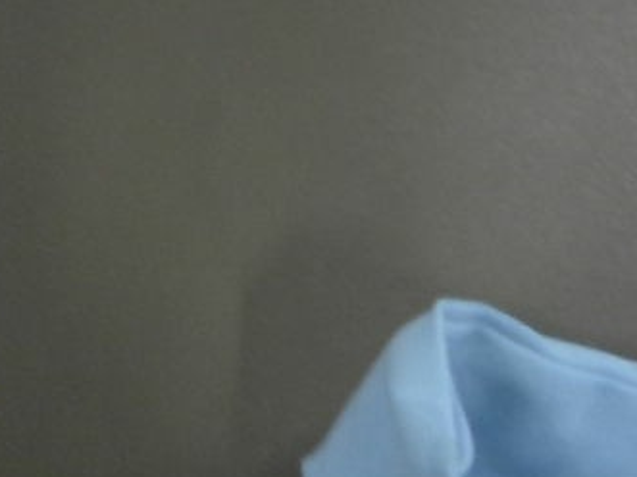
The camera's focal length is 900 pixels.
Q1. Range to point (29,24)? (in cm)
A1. 20.0 centimeters

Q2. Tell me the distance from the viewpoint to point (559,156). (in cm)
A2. 20.2 centimeters

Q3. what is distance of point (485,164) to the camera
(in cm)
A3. 19.9 centimeters

